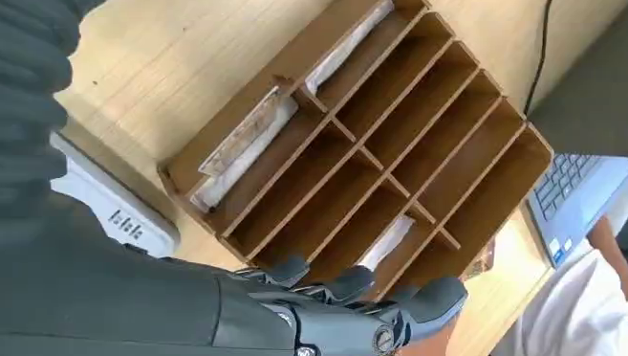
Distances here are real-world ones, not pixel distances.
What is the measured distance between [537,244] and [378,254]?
0.39 meters

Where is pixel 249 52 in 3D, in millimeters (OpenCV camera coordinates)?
(-47, -92, 311)

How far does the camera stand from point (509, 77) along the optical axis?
43.9 centimetres

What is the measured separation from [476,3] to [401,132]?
19.8 centimetres

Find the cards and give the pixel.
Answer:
(244,144)

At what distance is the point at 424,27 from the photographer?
0.945 feet

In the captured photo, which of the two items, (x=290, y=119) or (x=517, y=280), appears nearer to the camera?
(x=290, y=119)

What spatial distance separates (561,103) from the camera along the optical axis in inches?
17.40

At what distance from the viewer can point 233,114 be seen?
11.41 inches

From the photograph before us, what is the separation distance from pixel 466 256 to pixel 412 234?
4.0cm

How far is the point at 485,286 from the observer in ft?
1.72

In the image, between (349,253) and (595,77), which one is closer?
(349,253)

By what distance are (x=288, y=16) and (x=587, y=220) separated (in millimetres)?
525

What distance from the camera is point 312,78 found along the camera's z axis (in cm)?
27.4

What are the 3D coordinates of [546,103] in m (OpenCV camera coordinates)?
(0.269, -0.086, 0.462)

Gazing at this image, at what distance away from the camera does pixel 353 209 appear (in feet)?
0.86

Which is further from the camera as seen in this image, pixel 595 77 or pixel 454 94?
pixel 595 77

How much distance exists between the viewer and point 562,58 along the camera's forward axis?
468 millimetres
